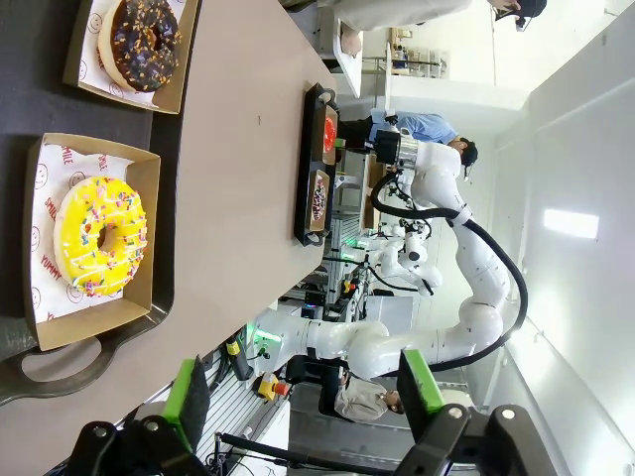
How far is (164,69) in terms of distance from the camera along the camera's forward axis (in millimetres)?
272

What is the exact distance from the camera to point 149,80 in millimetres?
261

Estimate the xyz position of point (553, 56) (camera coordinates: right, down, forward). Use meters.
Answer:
(2.784, -2.176, 3.065)

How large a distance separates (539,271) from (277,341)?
3161 millimetres

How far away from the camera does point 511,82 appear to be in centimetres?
351.7

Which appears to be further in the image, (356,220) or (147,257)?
(356,220)

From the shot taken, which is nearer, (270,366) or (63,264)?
(63,264)

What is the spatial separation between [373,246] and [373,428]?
7.682ft

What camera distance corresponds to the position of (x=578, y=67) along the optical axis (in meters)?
2.286

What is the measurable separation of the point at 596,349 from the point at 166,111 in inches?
113.57

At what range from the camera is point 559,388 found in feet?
7.675

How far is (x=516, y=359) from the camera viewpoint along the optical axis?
10.726 ft

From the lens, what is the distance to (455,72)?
12.161 ft

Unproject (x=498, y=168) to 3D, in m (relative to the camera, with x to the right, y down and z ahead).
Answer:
(2.415, -0.992, 4.147)

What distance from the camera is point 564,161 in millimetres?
2710

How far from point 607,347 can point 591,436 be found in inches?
25.71

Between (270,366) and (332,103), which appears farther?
(270,366)

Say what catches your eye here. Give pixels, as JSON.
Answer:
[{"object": "yellow donut", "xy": [100, 235]}]
